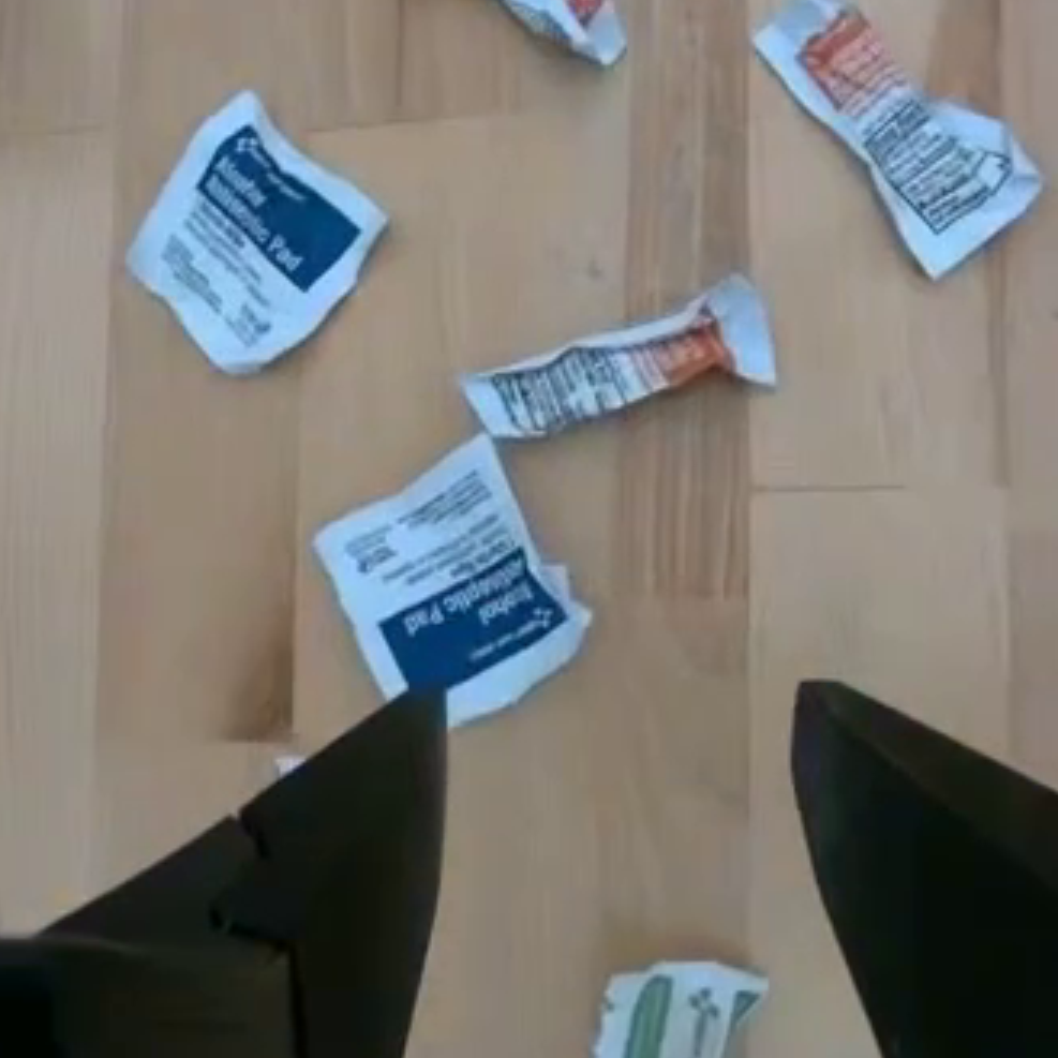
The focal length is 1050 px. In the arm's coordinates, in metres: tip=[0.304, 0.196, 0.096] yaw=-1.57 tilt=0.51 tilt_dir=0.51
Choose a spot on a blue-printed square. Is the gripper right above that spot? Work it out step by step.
Blue-printed square: at (448, 606)
Spot straight below the gripper: (702, 687)
Error right in the image ≈ -0.050 m
Error up in the image ≈ 0.016 m
Image right, in the arm's axes = (cos(yaw), sin(yaw)) = (cos(-1.57), sin(-1.57)) = (0.001, -1.000)
Image up, in the arm's axes = (-sin(yaw), cos(yaw)) = (1.000, 0.001)
Move = error right × image right + error up × image up = -0.050 × (0.001, -1.000) + 0.016 × (1.000, 0.001) = (0.016, 0.050) m
New position = tip + move = (0.304, 0.196) + (0.016, 0.050) = (0.320, 0.246) m
Length of the move = √(0.016² + 0.050²) = 0.052 m
Lined up (within 0.02 m)? 0.052 ≥ 0.02, so no
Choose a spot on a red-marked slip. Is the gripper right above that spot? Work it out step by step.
Red-marked slip: at (615, 368)
Spot straight below the gripper: (702, 687)
Error right in the image ≈ -0.015 m
Error up in the image ≈ 0.062 m
Image right, in the arm's axes = (cos(yaw), sin(yaw)) = (cos(-1.57), sin(-1.57)) = (0.001, -1.000)
Image up, in the arm's axes = (-sin(yaw), cos(yaw)) = (1.000, 0.001)
Move = error right × image right + error up × image up = -0.015 × (0.001, -1.000) + 0.062 × (1.000, 0.001) = (0.062, 0.015) m
New position = tip + move = (0.304, 0.196) + (0.062, 0.015) = (0.366, 0.211) m
Length of the move = √(0.062² + 0.015²) = 0.064 m
Lined up (within 0.02 m)? 0.064 ≥ 0.02, so no
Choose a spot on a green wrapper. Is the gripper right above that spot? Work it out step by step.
Green wrapper: at (657, 1040)
Spot straight below the gripper: (702, 687)
Error right in the image ≈ -0.008 m
Error up in the image ≈ -0.066 m
Image right, in the arm's axes = (cos(yaw), sin(yaw)) = (cos(-1.57), sin(-1.57)) = (0.001, -1.000)
Image up, in the arm's axes = (-sin(yaw), cos(yaw)) = (1.000, 0.001)
Move = error right × image right + error up × image up = -0.008 × (0.001, -1.000) + (-0.066) × (1.000, 0.001) = (-0.066, 0.008) m
New position = tip + move = (0.304, 0.196) + (-0.066, 0.008) = (0.238, 0.204) m
Length of the move = √((-0.066)² + 0.008²) = 0.066 m
Lined up (within 0.02 m)? 0.066 ≥ 0.02, so no
